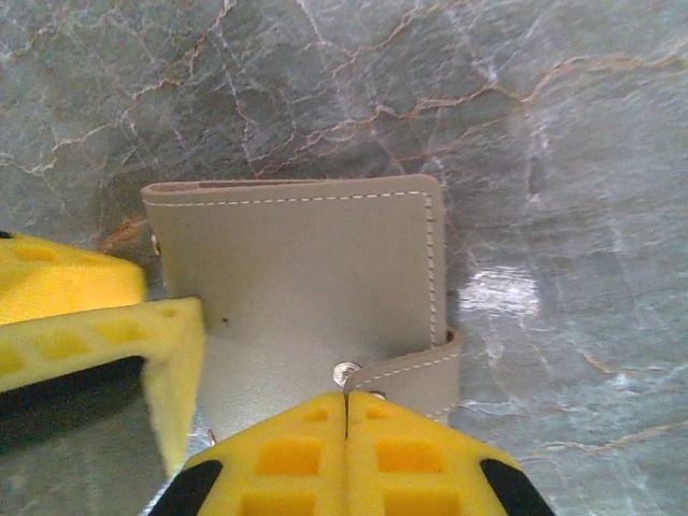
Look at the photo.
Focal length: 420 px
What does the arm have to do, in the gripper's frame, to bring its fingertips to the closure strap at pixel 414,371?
1.6 centimetres to the right, 0.3 centimetres up, 1.1 centimetres forward.
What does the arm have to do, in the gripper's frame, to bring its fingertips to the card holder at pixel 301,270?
1.2 centimetres to the left, 2.4 centimetres up, 2.2 centimetres forward.
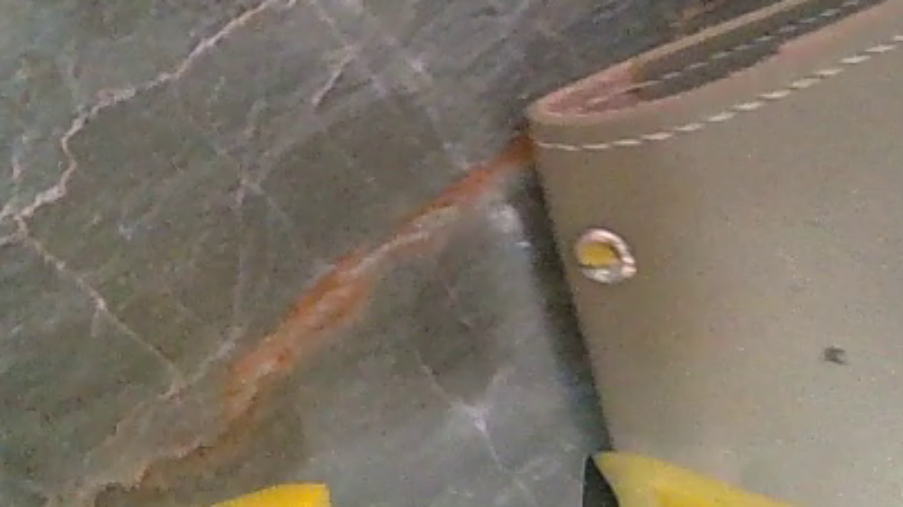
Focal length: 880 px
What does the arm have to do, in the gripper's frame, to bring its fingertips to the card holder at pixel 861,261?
4.3 centimetres to the right, 2.2 centimetres up, 1.3 centimetres forward.
